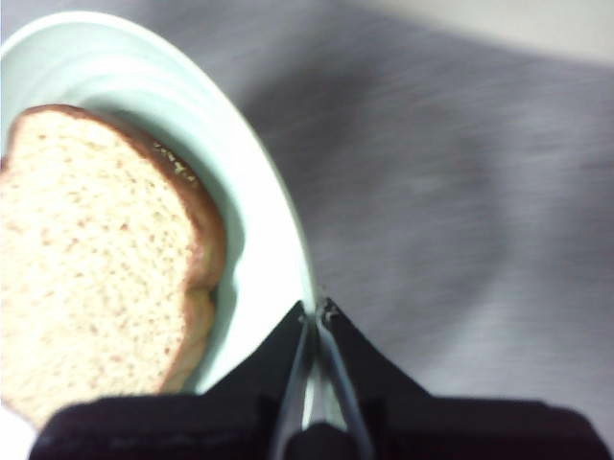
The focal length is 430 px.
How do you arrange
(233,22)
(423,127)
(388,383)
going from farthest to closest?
(233,22), (423,127), (388,383)

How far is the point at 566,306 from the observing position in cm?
19.5

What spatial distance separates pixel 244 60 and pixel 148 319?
0.180 meters

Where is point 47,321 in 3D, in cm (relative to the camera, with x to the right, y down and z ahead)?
(-11.2, 3.9, 18.2)

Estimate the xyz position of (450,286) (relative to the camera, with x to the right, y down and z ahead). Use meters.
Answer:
(0.067, 0.028, 0.214)

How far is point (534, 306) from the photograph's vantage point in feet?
0.654

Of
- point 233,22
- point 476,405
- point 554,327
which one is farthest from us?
point 233,22

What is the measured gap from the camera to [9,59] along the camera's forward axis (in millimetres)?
165

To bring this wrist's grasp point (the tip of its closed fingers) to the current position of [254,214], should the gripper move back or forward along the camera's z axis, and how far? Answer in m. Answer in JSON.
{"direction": "forward", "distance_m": 0.022}

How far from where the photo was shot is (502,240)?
0.207 metres

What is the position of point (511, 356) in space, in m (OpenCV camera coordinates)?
(0.091, 0.059, 0.201)

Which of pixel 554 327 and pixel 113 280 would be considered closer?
pixel 113 280

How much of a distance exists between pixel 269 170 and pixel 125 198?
65 mm

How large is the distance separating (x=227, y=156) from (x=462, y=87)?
133mm

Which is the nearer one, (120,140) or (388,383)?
(388,383)

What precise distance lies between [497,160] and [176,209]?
152 millimetres

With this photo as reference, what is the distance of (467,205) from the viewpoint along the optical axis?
214 millimetres

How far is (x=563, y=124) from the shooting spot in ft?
0.665

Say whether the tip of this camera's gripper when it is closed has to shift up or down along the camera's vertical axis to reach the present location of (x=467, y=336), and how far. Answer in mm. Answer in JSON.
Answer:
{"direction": "down", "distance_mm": 26}

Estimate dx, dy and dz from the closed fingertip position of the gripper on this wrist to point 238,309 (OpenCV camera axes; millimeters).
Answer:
(-29, 5, 33)

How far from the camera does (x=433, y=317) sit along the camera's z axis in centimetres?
21.5

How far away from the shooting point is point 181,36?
303 millimetres

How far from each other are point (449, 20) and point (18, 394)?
261 millimetres

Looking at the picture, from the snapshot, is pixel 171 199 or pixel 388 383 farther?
pixel 171 199

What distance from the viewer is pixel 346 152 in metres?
0.238

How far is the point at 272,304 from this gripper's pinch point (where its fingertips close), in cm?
2.7

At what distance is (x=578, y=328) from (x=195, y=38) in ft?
0.932
